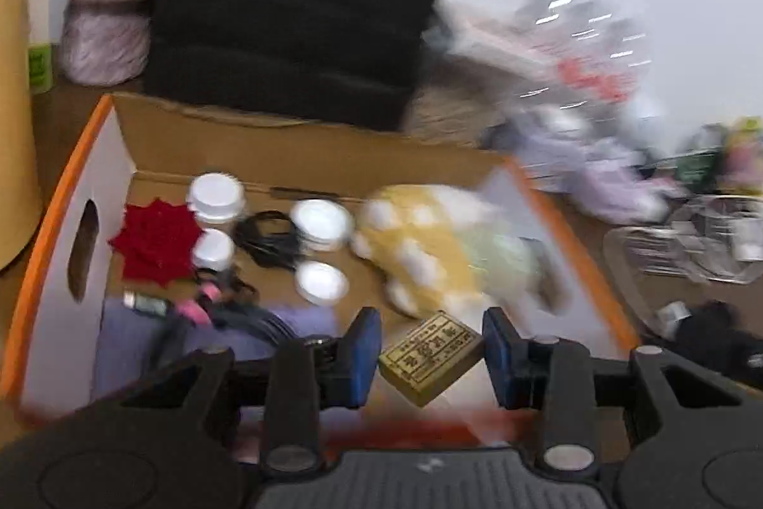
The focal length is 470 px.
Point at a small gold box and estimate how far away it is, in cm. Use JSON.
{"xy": [432, 357], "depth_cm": 13.9}
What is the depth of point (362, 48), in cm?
40.7
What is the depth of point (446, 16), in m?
0.41
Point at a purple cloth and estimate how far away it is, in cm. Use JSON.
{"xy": [126, 334], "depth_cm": 20.9}
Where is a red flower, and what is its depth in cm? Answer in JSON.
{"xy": [156, 242], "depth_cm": 24.3}
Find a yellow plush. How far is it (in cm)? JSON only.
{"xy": [425, 239], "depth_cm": 29.8}
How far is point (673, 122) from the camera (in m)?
0.67
